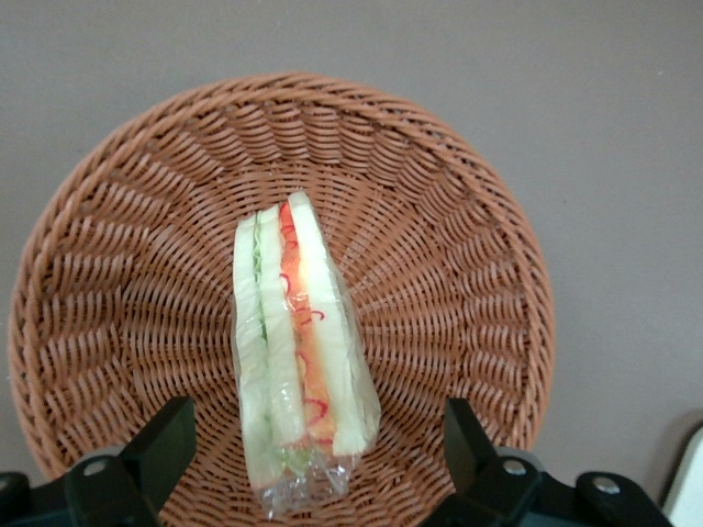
Q1. How far away from the viewer does point (420, 170) sit?
A1. 0.244 m.

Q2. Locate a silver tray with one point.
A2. The camera can't see the silver tray from here.

Q3. Let me know the depth of point (208, 286).
A3. 0.266 m.

Q4. Can you see the sandwich wrap?
A4. Yes.

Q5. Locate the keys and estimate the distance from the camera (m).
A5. I don't see the keys anywhere in the frame.

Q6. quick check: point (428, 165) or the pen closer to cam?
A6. This photo doesn't show any pen.

Q7. quick q: the basket at pixel (461, 276) under 0.2 m from the cam?
A7. No.

